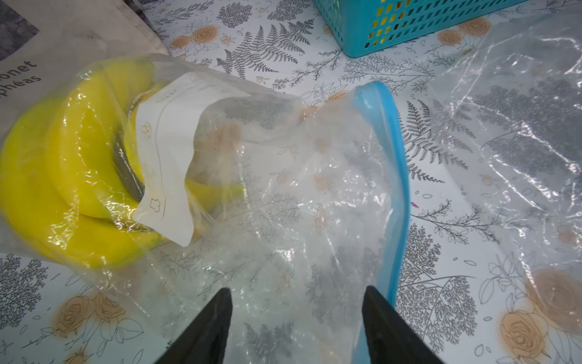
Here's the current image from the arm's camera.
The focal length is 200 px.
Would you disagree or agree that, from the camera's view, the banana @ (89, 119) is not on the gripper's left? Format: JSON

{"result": "disagree"}

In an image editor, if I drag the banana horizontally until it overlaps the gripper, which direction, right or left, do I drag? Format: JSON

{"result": "right"}

